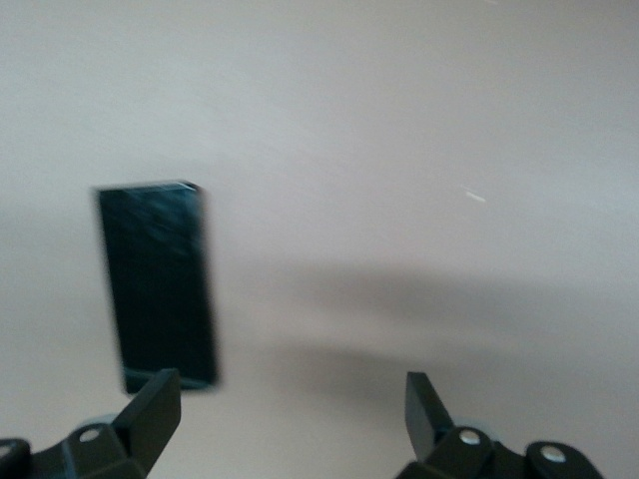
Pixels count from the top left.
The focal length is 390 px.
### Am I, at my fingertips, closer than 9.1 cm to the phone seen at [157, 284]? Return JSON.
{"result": false}

